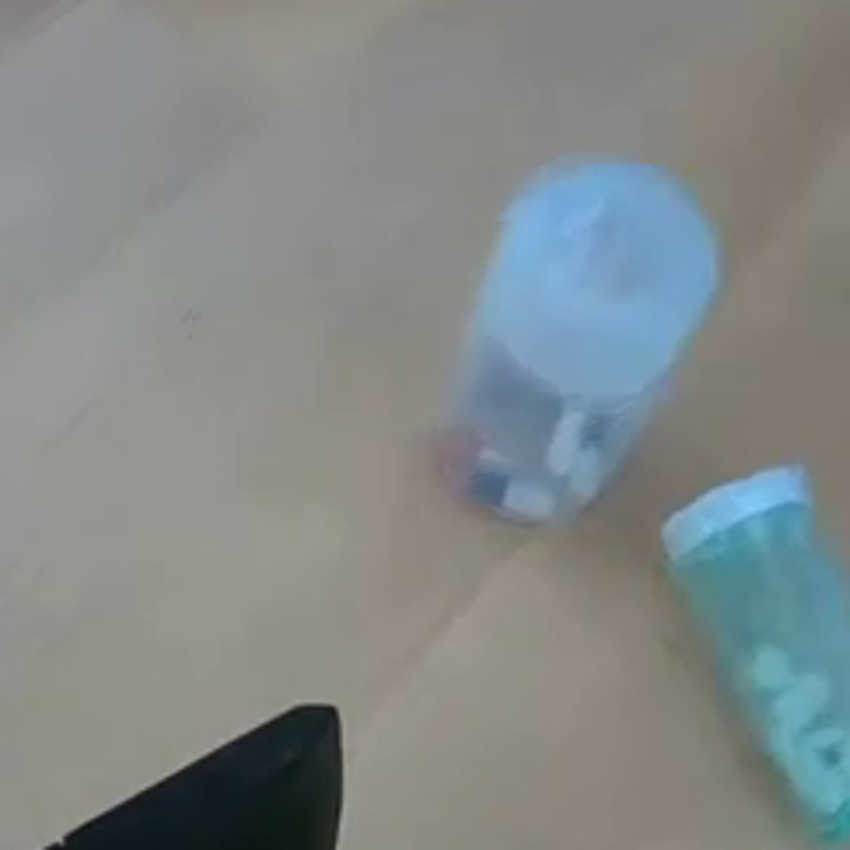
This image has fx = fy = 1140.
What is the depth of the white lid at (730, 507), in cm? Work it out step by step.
Real size: about 2.8 cm
Edges: (664, 536), (805, 476)
Size in the image = sqrt((805 - 664)^2 + (536 - 476)^2) = 153 px
Distance from the camera = focal length * real size / size in the image = 1140 * 2.8 / 153 = 20.9 cm
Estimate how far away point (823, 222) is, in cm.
25.9
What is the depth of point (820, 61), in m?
0.279
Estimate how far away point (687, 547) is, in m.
0.204
